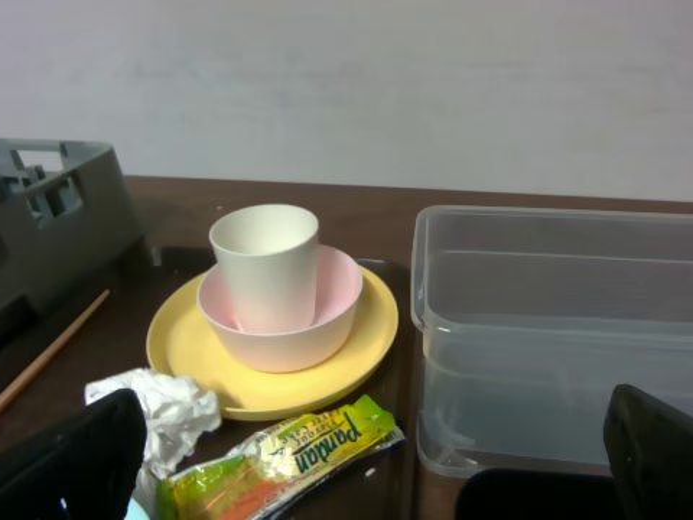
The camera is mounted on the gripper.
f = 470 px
Q1. What tool-frame translation puts the tip on the yellow-green snack packet, in inches? Use signs: + is right and down and forward.
A1. (-2.6, 5.7, 4.1)

Q2. If the hand keeps moving straight where it points, how far until the fingertips are level with the bowl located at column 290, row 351, in inches?
A2. 7.2

Q3. After a 4.7 inches push forward along its pointing axis, is the end effector still shy of the plate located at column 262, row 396? (yes/no)
A3. Yes

Q4. How far does the bowl sit to either side of the jaws, in inches? Use signs: + is right.
A4. -2.0

Q5. Compute the distance along the gripper's forward axis from the finger tips to the cup. Use inches.
A5. 9.9

Q6. left/right distance from the fingertips to the plate
Use inches. Count right as positive.
A6. -2.7

